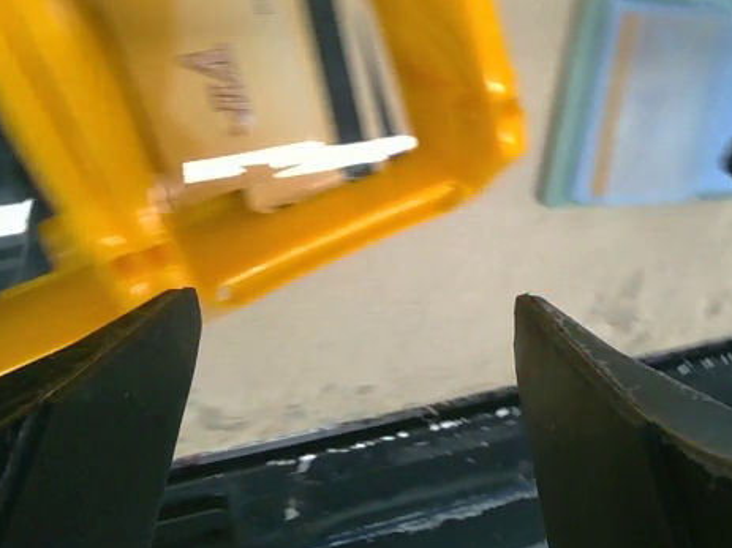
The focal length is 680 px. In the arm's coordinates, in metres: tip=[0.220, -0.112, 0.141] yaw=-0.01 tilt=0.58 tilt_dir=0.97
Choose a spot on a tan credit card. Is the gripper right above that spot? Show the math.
Tan credit card: pixel (199, 10)
Going straight down, the gripper lands at: (260, 159)
Error right in the image ≈ -0.018 m
Error up in the image ≈ 0.053 m
Image right, in the arm's axes = (cos(yaw), sin(yaw)) = (cos(-0.01), sin(-0.01)) = (1.000, -0.010)
Image up, in the arm's axes = (-sin(yaw), cos(yaw)) = (0.010, 1.000)
Move = error right × image right + error up × image up = -0.018 × (1.000, -0.010) + 0.053 × (0.010, 1.000) = (-0.017, 0.053) m
New position = tip + move = (0.220, -0.112) + (-0.017, 0.053) = (0.203, -0.059) m
Length of the move = √((-0.017)² + 0.053²) = 0.056 m
Lined up (within 0.02 m)? 0.056 ≥ 0.02, so no
